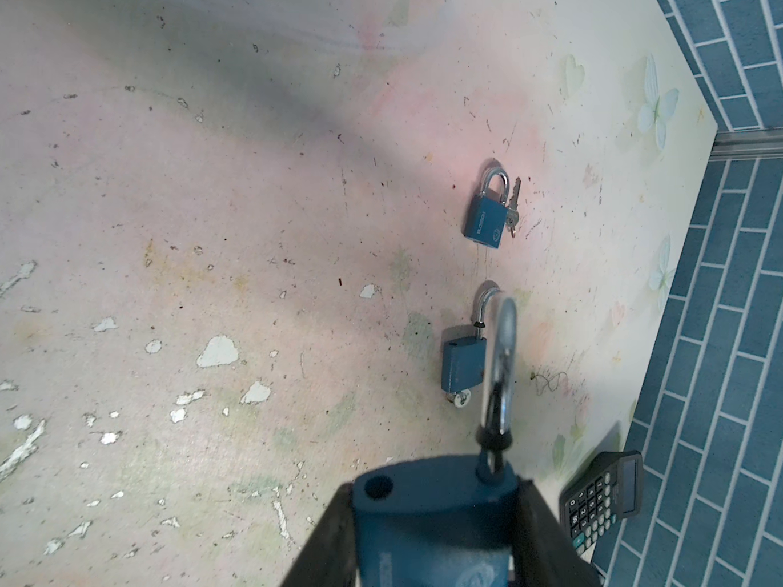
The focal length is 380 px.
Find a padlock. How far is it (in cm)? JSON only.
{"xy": [488, 214], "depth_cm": 32.4}
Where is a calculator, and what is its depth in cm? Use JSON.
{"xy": [602, 497], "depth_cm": 54.5}
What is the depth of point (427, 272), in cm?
31.1
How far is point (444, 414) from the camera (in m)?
0.351
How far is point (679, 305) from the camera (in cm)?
67.7
